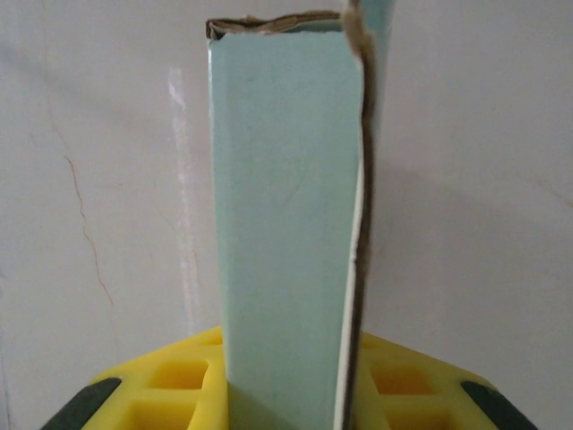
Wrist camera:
1. How long would a straight line from point [182, 131] to point [15, 72] be (cm)? No need to be exact.
12 cm
2. Range to point [564, 190] (cm)? No need to be exact.
18 cm
3. Guess how far point [15, 72] is from the lens. (Unit: cm) No need to be exact.
22 cm
4. Judge whether point [21, 43] lies more than 12 cm away from the camera. Answer yes or no.
Yes
5. What depth does the camera see point [183, 198] at (cm)? No need to be exact.
21 cm
6. Where along the depth axis is point [182, 131], counting from the camera (cm)? No need to be exact.
21 cm
7. Estimate the camera's range to point [26, 15]. (Unit: cm) No need to be exact.
22 cm
